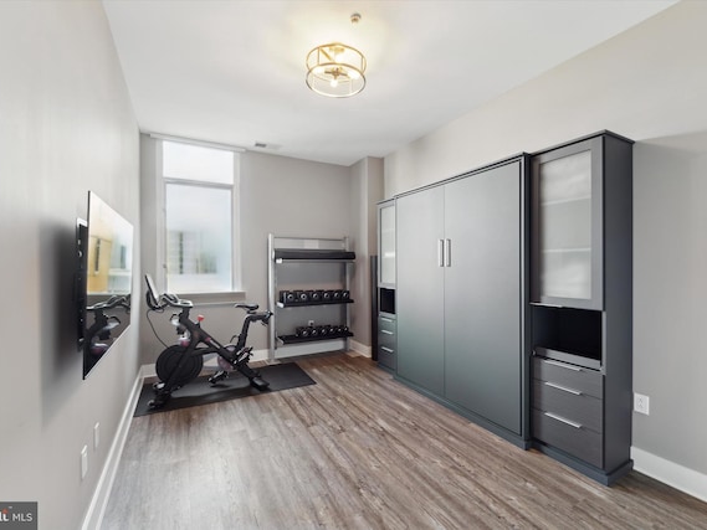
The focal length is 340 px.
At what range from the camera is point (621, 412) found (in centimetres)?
219

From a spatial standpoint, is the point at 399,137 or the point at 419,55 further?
the point at 399,137

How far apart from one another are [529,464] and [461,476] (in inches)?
20.0

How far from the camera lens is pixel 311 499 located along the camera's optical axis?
1930 mm

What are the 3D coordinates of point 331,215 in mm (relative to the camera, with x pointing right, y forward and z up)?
(-351, 5226, 765)

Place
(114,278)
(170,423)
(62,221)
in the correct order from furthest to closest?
(170,423) → (114,278) → (62,221)

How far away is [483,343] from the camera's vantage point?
2.77 m

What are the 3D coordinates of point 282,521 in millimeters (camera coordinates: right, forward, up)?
(-371, 1763, -1342)

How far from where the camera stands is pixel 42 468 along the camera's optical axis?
3.71 ft

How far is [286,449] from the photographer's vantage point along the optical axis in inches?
96.2

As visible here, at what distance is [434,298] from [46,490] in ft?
9.33

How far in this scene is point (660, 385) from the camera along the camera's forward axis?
2.15 metres

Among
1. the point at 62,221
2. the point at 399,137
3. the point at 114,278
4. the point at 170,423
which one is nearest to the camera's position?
the point at 62,221

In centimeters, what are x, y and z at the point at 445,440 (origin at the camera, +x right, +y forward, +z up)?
(69, 258, -133)

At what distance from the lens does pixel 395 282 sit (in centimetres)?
390

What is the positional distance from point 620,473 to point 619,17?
9.49ft

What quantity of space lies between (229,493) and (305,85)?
3118 millimetres

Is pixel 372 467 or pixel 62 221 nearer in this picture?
pixel 62 221

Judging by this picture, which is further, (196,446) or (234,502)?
(196,446)

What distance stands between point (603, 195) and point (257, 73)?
8.79 feet

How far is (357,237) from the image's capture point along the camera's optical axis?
519cm

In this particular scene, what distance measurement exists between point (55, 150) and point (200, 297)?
3.28 meters

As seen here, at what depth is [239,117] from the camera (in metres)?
3.58
